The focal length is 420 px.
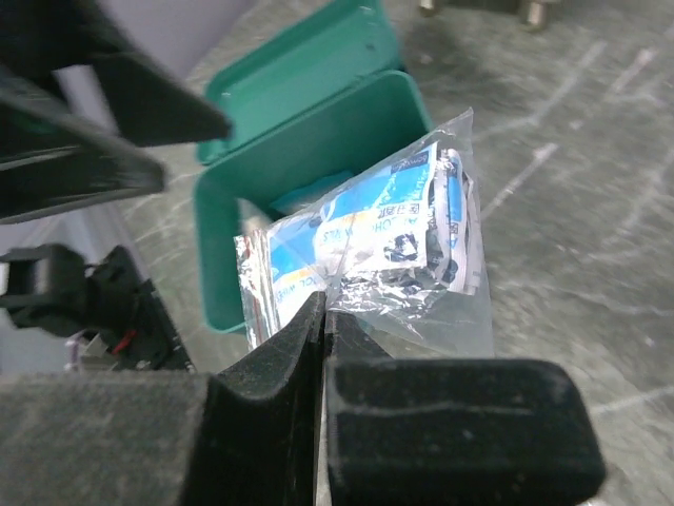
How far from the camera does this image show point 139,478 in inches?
1.12

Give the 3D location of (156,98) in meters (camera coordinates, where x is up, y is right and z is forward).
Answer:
(0.088, -0.110, 0.239)

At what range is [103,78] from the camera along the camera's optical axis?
0.238 m

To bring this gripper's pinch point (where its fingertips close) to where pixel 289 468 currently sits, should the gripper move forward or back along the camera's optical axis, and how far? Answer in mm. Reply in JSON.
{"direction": "back", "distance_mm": 87}

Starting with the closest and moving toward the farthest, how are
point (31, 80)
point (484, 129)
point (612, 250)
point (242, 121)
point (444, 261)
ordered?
1. point (444, 261)
2. point (31, 80)
3. point (612, 250)
4. point (484, 129)
5. point (242, 121)

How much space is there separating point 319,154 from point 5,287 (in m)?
0.329

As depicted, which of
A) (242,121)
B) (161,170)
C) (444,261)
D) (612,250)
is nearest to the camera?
(444,261)

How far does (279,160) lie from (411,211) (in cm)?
27.1

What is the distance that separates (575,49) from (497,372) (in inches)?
18.24

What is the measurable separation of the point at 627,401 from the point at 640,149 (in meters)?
0.204

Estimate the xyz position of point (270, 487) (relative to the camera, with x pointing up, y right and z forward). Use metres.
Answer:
(-0.033, -0.010, 0.057)

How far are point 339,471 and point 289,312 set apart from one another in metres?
0.143

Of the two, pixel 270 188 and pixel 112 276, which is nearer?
pixel 270 188

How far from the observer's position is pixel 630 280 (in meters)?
0.320

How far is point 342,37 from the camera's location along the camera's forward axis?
422mm

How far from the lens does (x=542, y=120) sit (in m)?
0.386

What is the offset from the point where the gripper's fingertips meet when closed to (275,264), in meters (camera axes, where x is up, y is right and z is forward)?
(0.011, -0.027, 0.028)

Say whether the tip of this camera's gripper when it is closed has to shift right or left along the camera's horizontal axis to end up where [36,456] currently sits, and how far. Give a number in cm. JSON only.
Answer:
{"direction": "left", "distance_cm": 1.9}

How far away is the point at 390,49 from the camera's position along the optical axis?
0.348 m

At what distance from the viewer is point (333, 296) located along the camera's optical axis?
15.0 cm

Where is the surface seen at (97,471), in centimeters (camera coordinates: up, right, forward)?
(-1.6, -1.7, 2.9)

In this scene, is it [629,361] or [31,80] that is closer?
[31,80]

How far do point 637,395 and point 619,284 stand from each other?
8.3 centimetres

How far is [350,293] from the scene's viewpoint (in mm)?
149

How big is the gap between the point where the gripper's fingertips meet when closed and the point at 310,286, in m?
0.017

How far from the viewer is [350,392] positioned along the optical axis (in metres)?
0.032

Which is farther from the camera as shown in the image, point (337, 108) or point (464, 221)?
point (337, 108)
